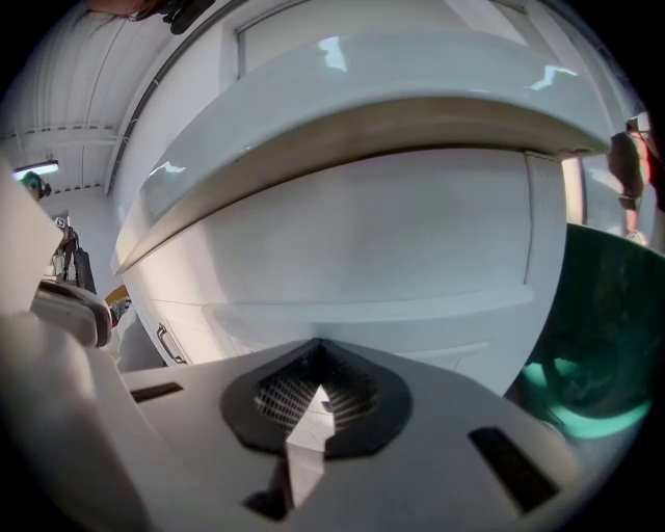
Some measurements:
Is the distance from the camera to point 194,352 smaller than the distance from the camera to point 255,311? No.
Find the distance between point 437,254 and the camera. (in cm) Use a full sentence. The depth of point 437,254 is 8.3 centimeters.
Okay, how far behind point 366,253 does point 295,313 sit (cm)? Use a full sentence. Taking point 366,253 as the reference, point 295,313 is farther away by 2.1 centimeters.
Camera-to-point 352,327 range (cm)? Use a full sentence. The range from the camera to point 352,327 is 10.7 centimeters.
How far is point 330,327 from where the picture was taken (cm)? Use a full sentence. In camera coordinates, point 330,327 has a depth of 11.1 centimeters.
